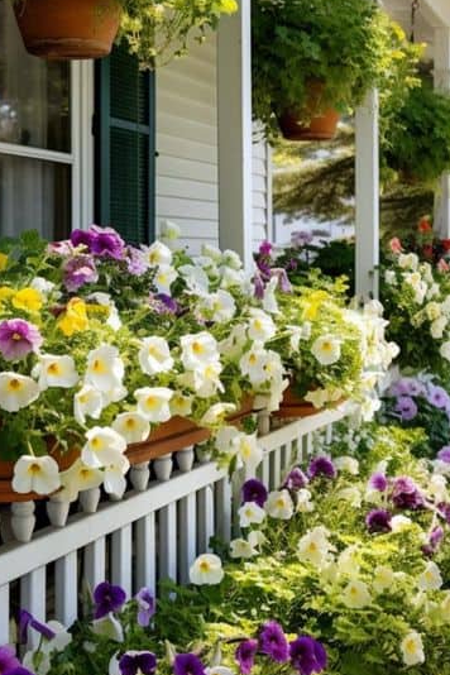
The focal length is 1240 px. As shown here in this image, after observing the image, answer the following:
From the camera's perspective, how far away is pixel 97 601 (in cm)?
259

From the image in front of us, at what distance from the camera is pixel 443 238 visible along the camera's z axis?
8375 mm

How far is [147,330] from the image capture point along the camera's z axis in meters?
2.79

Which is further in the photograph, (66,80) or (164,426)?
(66,80)

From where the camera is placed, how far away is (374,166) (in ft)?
18.4

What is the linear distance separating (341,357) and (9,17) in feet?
6.30

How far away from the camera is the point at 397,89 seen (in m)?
5.51

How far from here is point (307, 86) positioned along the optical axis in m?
4.63

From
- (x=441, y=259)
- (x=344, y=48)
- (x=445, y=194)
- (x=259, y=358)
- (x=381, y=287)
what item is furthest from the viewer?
(x=445, y=194)

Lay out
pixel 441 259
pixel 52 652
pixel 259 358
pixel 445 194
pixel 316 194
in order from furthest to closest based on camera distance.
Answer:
pixel 316 194 > pixel 445 194 > pixel 441 259 > pixel 259 358 > pixel 52 652

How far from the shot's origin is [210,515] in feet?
11.7

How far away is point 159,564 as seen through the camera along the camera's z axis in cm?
324

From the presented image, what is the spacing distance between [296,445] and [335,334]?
94 centimetres

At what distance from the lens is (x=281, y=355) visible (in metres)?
3.32

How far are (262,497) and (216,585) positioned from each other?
390 mm

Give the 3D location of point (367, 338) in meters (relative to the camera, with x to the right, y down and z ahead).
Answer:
(0.43, 0.00, 3.73)

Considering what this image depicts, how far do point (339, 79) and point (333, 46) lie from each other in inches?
4.7

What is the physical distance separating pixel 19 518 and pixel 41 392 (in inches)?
14.9

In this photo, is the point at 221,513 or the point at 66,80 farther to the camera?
the point at 66,80

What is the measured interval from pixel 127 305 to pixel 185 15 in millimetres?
790

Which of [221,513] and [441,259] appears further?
[441,259]

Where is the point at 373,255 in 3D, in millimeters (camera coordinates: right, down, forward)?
(685, -376, 5713)

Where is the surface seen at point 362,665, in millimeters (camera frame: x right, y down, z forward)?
(334, 799, 3002)
